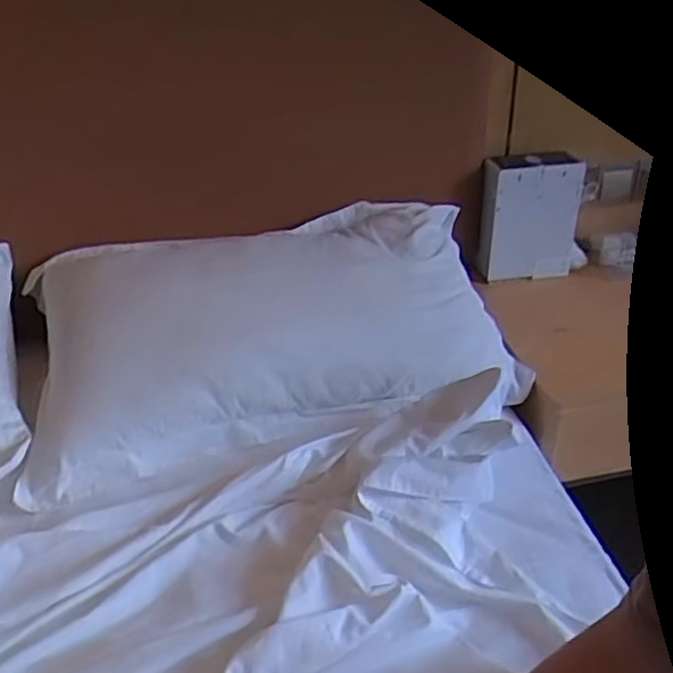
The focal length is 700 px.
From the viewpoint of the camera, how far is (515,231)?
52.46 inches

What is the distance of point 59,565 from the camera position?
0.814 meters

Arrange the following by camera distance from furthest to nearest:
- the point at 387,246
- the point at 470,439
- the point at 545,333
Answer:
the point at 545,333
the point at 387,246
the point at 470,439

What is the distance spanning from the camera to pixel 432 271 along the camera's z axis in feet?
3.802

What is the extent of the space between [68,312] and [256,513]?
0.567m

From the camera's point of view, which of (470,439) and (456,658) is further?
(470,439)

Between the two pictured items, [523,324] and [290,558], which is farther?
[523,324]

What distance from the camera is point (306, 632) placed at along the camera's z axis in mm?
711

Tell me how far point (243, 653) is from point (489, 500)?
0.367 metres

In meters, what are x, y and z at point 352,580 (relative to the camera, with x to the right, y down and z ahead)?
(0.018, 0.269, 0.767)

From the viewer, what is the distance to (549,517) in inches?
35.75

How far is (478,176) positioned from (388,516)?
722 mm

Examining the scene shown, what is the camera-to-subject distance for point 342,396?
3.533ft

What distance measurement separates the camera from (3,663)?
725 mm

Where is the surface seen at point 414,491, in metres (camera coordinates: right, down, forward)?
(0.097, 0.193, 0.865)

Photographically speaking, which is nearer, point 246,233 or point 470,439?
point 470,439

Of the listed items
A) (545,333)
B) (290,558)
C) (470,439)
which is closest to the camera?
(290,558)

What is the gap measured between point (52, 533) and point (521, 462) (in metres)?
0.598

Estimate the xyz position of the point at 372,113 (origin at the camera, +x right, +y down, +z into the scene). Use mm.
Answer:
(51, -320, 996)

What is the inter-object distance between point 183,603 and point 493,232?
0.884 metres

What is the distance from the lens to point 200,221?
117.4 cm

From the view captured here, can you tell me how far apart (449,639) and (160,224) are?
775mm

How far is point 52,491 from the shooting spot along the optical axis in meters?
0.951
